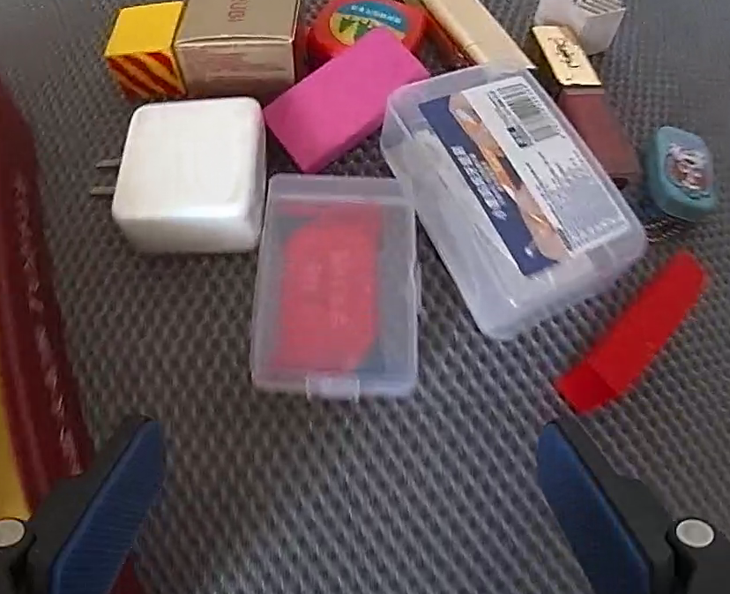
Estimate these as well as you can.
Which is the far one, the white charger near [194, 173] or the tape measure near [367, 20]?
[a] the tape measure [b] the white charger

[a] the tape measure

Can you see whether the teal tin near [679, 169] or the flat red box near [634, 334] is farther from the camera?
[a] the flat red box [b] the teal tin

[b] the teal tin

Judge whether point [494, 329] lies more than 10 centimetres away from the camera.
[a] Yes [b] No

[a] Yes

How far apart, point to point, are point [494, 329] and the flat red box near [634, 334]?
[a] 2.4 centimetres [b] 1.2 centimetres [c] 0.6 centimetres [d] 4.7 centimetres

[d] 4.7 centimetres

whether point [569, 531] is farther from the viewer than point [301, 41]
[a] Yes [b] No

[b] No

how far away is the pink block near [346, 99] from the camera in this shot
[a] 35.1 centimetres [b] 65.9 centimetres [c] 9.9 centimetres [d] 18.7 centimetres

[d] 18.7 centimetres

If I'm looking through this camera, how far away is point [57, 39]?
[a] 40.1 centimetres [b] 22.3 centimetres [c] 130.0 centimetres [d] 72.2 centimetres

[b] 22.3 centimetres

